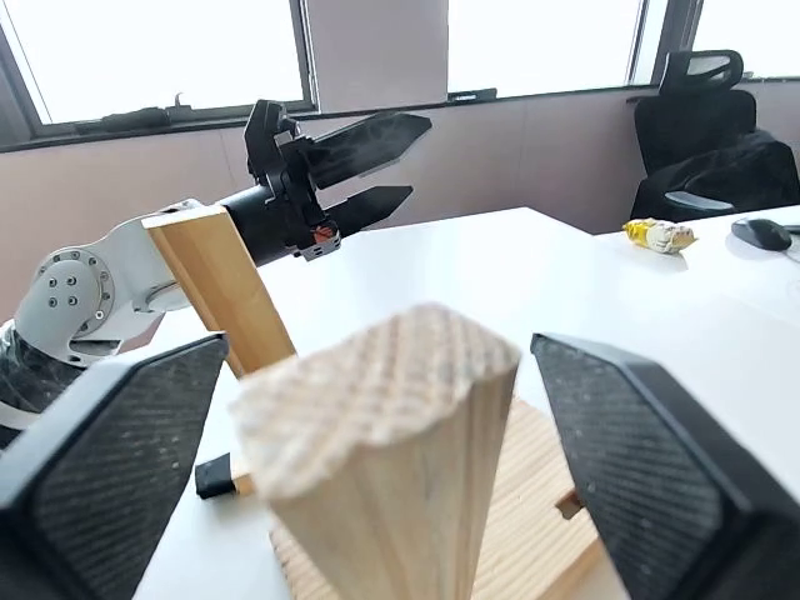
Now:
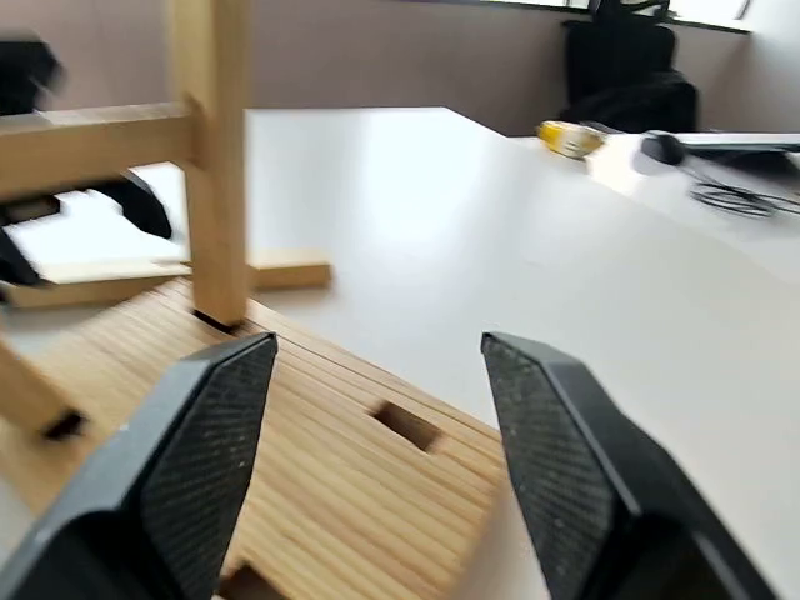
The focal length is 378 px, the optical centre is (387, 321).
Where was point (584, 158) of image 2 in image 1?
[676, 253]
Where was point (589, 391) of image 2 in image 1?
on the gripper
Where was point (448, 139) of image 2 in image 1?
[535, 245]
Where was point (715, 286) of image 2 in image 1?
out of view
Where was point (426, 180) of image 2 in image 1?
[523, 294]
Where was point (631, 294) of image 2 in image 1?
[751, 411]
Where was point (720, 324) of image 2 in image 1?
out of view
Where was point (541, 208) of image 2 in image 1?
[641, 315]
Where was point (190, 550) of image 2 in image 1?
on the gripper
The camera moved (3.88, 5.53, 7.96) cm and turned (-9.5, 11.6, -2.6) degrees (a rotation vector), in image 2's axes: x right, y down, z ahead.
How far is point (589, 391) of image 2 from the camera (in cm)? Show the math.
In image 1: it moves with the camera, so can't triangulate
Estimated depth ≈ 6.8 cm
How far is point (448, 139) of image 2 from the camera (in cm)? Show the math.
In image 1: (535, 245)
Lens distortion: small
Corrected for the turn = (535, 245) rotated by (9.5, -11.6, 2.6) degrees = (461, 188)
Shift in y = 188 - 139 = 49 px
Pixels from centre = 188 - 321 = -133 px
Depth = (focal length · move down - pixels from centre · move ahead) / shift = (378 · 5.53 - (-133) · 7.96) / 49 = (2090.34 - (-1058.68)) / 49 = 3149.02 / 49 = 64.3 cm
